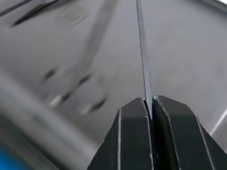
Guess how far the surface at (211,168) is from the lens. Roughly is fine.

about 6 cm

The surface at (69,135) is less than 40 cm from camera, true? Yes or no?

yes

The surface at (45,68) is how far from the surface at (201,130)? Roughly is fine.

about 15 cm

What's the distance between the surface at (211,167) and the surface at (144,121)? Roughly is fine.

about 2 cm

Find the distance between the surface at (211,167) and the camera. Roughly is fine.

about 6 cm

What's the camera's distance to the surface at (45,68)? Roughly is fine.

about 20 cm

quick q: the surface at (177,156) under 10 cm from the cam? Yes or no?

yes

